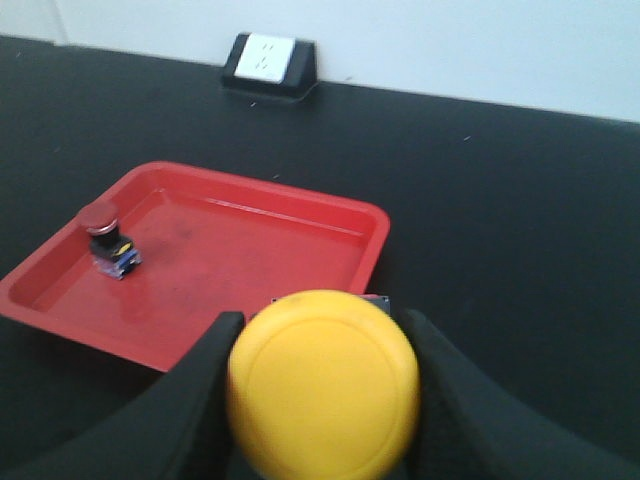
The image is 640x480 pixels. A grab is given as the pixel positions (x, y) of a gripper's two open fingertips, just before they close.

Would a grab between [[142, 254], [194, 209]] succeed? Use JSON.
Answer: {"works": false, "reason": "misses"}

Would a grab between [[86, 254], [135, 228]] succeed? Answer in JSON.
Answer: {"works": true}

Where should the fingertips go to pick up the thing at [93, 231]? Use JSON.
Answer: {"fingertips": [[89, 254], [123, 219]]}

